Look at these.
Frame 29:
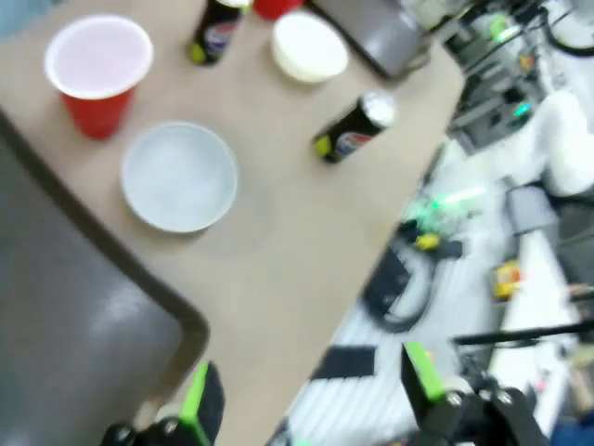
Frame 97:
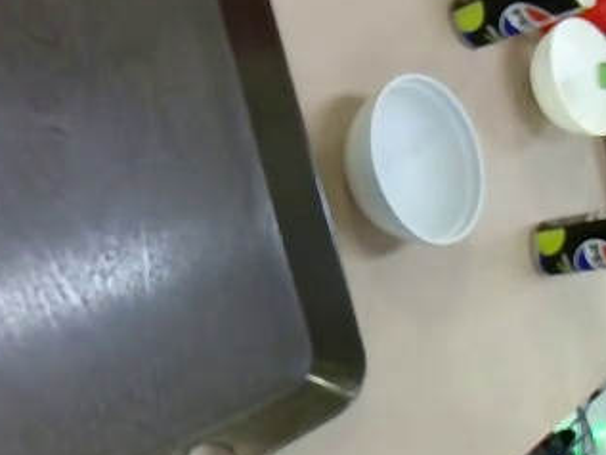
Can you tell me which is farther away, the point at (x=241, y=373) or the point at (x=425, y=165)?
That's the point at (x=425, y=165).
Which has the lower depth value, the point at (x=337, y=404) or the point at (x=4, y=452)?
the point at (x=4, y=452)
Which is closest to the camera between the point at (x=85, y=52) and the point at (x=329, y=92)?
The point at (x=85, y=52), by the look of it.
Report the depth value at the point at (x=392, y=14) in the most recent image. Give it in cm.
The camera is 51 cm from the point at (x=392, y=14) in the most recent image.
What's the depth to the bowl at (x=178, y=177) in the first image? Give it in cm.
I'd say 31 cm.
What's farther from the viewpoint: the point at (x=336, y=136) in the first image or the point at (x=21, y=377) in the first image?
The point at (x=336, y=136) in the first image lies farther out.
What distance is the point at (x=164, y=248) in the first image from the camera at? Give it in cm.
Approximately 30 cm.
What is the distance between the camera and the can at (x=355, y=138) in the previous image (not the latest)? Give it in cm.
It's 32 cm away.
